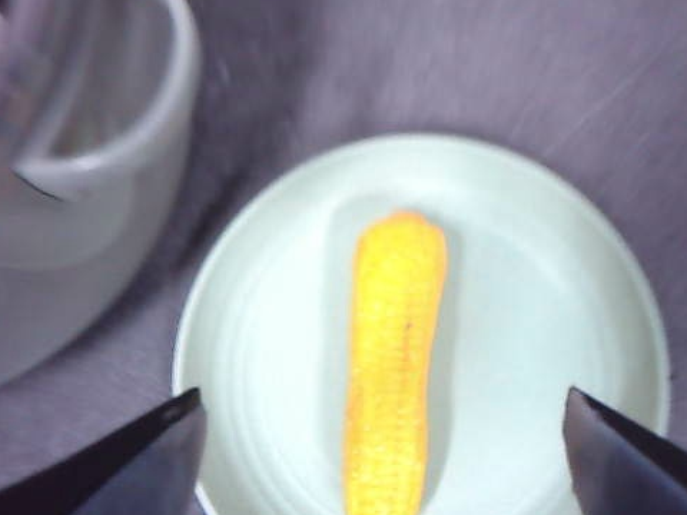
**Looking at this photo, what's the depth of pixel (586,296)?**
27.6 cm.

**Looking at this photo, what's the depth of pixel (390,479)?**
24.1 cm.

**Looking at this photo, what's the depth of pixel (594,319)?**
27.5 cm.

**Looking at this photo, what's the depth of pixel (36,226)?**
19.9 cm.

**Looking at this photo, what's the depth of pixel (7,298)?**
21.2 cm.

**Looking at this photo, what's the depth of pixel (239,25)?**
32.7 cm.

